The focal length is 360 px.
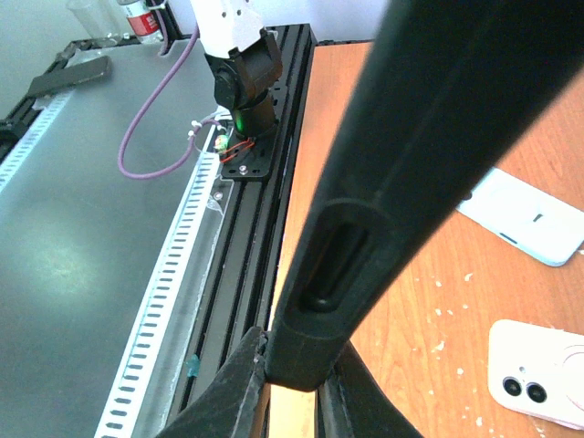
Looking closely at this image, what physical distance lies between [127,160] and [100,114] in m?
0.16

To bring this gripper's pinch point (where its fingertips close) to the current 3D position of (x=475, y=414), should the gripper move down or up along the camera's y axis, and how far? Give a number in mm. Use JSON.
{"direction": "down", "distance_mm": 136}

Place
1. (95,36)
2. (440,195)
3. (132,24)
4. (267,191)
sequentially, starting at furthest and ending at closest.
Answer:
(95,36), (132,24), (267,191), (440,195)

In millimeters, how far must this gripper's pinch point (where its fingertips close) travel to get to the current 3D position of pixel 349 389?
35

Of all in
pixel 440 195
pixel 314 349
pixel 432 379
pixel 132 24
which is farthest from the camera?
pixel 132 24

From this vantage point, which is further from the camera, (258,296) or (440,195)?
(258,296)

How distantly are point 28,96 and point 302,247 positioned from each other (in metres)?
0.89

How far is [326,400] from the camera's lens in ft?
0.22

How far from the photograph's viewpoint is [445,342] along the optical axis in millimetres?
339

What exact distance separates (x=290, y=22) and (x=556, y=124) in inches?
19.91

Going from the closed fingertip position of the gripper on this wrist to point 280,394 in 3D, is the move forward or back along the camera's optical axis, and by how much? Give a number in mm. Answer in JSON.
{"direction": "forward", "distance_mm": 243}

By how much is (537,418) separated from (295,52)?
0.63 metres

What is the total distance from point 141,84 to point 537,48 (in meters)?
0.76

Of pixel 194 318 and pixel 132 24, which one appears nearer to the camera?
pixel 194 318

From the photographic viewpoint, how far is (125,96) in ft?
2.20

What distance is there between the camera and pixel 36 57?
90.6 cm

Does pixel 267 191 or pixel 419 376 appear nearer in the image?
pixel 419 376

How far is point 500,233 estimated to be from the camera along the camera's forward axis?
1.266ft

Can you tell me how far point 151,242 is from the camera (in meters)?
0.46

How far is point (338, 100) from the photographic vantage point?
56.2 cm

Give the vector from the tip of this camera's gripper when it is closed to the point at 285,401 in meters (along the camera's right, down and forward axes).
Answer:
(-0.008, 0.140, 0.239)

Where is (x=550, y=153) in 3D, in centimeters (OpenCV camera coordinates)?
(32.2, -7.9, 43.9)

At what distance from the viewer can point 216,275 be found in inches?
16.53

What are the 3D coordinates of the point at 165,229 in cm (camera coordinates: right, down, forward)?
(-16.7, 1.6, 47.1)

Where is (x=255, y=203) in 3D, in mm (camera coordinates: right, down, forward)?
(-48, -18, 470)

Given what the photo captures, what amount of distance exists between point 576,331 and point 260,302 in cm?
30.5

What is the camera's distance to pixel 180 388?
1.156 feet
